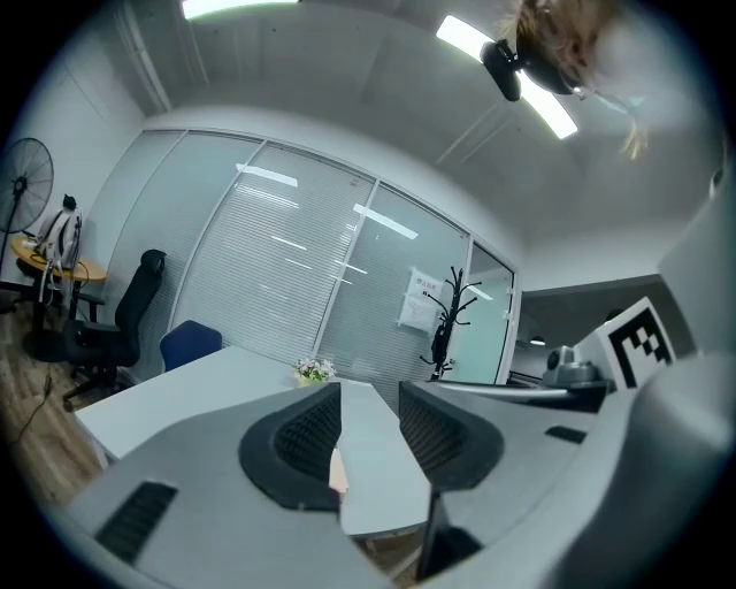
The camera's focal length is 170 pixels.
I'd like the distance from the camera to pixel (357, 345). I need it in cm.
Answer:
117.6 cm
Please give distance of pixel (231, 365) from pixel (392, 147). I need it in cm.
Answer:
218.3 cm
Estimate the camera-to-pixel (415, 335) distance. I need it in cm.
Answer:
130.2 cm
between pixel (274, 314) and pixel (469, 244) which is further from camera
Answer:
pixel (469, 244)
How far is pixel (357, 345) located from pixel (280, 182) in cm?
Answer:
136.8 cm
